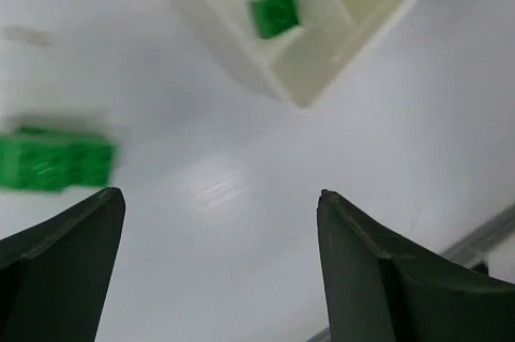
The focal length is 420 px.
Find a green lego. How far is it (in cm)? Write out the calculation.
Position in the image: (276, 10)
Edges: (255, 22), (297, 5)
Size in the image = √((297 - 255)² + (22 - 5)²) = 45 px
True size ≈ 3.7 cm
Depth = focal length × true size / size in the image = 420 × 3.7 / 45 = 34.5 cm
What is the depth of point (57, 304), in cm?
9.7
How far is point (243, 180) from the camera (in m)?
0.383
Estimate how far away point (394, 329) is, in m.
0.072
